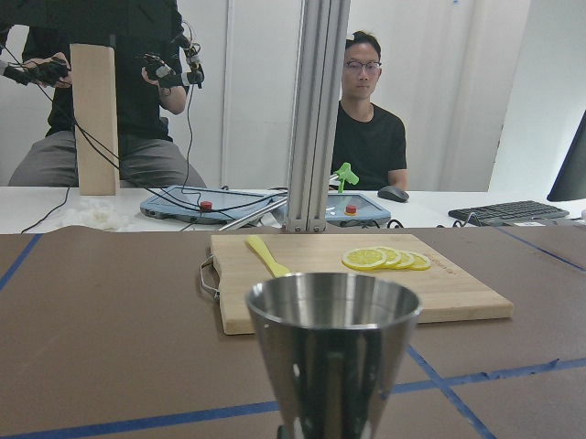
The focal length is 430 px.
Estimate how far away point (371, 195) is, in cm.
147.9
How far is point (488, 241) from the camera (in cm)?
75.2
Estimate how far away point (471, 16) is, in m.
2.41
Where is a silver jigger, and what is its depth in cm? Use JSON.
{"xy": [334, 331], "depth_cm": 11.9}
